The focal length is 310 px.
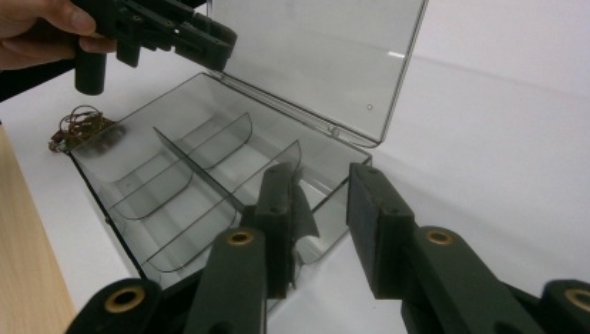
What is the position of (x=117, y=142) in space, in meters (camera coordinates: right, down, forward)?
(-0.140, -0.020, 0.241)

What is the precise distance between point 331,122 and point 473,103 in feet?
0.44

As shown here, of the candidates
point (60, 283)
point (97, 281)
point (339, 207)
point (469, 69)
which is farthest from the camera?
point (469, 69)

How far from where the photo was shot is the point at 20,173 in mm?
322

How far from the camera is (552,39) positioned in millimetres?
284

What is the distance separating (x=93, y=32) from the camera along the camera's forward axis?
0.21 meters

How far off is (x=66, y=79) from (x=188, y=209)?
354 mm

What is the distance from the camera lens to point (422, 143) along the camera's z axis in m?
0.23

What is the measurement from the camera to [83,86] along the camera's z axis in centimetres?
27.3

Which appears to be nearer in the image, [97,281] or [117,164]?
[97,281]

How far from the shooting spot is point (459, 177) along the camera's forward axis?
7.94 inches

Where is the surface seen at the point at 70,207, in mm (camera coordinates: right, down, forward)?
(-181, 33, 246)

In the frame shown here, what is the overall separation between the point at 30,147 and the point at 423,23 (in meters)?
0.45

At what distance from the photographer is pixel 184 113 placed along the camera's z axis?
270mm

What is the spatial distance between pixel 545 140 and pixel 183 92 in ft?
0.89

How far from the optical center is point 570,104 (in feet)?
0.74

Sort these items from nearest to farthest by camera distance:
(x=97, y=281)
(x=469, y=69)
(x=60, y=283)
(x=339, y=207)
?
(x=339, y=207), (x=97, y=281), (x=60, y=283), (x=469, y=69)

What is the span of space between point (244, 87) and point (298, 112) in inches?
2.59

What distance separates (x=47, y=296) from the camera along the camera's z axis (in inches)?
8.48

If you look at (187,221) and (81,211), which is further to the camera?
(81,211)

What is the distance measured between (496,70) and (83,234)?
35.9 centimetres

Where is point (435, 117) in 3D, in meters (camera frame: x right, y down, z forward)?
(0.110, -0.038, 0.243)

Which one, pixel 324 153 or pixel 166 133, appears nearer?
pixel 324 153
